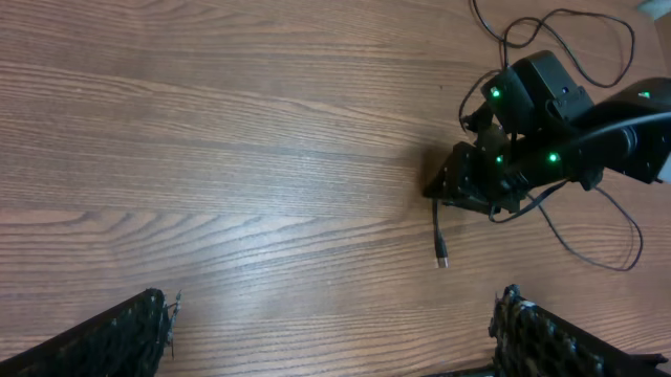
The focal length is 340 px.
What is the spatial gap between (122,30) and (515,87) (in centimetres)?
45.3

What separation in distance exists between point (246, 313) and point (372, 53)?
0.413 m

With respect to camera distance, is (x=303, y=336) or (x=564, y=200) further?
(x=564, y=200)

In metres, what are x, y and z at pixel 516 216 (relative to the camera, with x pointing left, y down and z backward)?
(-0.266, 0.040, -0.501)

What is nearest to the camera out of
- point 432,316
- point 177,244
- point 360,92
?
point 177,244

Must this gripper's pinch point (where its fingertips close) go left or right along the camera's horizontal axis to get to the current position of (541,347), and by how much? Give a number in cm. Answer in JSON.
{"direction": "right", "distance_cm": 4.8}

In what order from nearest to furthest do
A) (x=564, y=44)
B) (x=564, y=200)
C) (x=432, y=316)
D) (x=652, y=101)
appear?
(x=652, y=101) < (x=432, y=316) < (x=564, y=200) < (x=564, y=44)

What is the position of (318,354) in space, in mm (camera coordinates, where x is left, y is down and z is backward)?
(22, 197, -404)

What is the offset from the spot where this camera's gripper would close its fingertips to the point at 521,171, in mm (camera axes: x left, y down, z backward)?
(-192, -52, -254)

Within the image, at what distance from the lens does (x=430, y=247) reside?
1.597 feet

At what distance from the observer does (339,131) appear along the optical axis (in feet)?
1.575

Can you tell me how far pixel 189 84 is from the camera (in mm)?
424

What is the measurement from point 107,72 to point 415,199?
42.5cm

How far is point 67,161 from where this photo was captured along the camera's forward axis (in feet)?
1.187

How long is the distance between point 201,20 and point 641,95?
1.585 ft

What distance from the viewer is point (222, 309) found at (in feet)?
1.248

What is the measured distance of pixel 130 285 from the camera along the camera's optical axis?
35.6 centimetres

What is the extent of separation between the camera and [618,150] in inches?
10.30

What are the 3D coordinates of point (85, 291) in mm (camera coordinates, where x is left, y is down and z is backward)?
(255, 104, -342)

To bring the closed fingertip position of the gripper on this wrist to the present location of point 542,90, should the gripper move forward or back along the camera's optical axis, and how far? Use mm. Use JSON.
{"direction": "forward", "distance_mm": 217}

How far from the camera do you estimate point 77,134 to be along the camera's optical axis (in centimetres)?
37.1

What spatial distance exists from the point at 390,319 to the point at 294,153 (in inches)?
9.92

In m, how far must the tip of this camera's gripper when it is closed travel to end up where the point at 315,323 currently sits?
0.341

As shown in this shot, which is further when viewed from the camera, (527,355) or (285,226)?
(285,226)

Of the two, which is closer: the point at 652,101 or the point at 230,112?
the point at 652,101

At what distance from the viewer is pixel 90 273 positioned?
0.346 meters

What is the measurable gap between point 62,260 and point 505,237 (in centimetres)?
57.9
